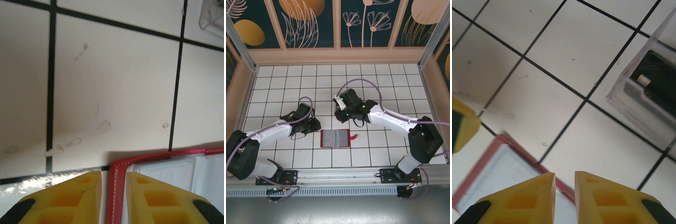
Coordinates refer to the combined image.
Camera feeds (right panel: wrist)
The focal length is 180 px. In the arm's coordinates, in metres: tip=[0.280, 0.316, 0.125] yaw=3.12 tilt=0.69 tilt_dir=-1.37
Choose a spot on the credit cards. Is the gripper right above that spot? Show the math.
Credit cards: at (673, 88)
Spot straight below the gripper: (582, 166)
Error right in the image ≈ 0.083 m
Error up in the image ≈ 0.067 m
Image right, in the arm's axes = (cos(yaw), sin(yaw)) = (cos(3.12), sin(3.12)) = (-1.000, 0.022)
Image up, in the arm's axes = (-sin(yaw), cos(yaw)) = (-0.022, -1.000)
Move = error right * image right + error up * image up = 0.083 * (-1.000, 0.022) + 0.067 * (-0.022, -1.000) = (-0.084, -0.065) m
Goal = tip + move = (0.280, 0.316) + (-0.084, -0.065) = (0.196, 0.251) m
Distance to move = sqrt((-0.084)^2 + (-0.065)^2) = 0.106 m
Lined up (within 0.02 m)? 0.106 >= 0.02, so no
